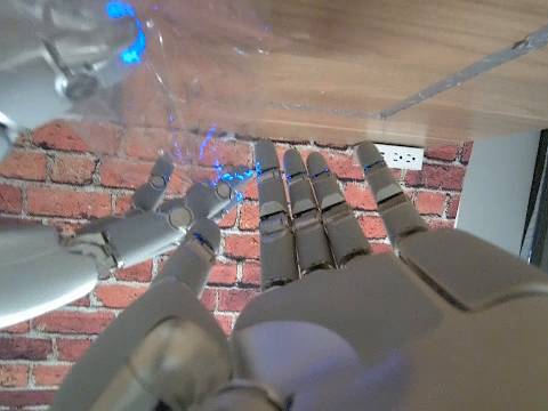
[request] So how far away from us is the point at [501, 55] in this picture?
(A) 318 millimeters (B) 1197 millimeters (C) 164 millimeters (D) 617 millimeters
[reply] C
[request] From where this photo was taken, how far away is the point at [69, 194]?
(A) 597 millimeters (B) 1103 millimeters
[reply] A
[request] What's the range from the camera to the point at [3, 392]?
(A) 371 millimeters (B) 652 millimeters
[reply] B
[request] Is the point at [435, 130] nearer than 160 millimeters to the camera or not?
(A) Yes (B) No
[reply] B
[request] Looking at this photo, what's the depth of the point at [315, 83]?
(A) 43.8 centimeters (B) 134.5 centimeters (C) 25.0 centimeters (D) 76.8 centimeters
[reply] C
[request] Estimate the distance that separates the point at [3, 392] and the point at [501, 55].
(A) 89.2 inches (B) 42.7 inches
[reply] B
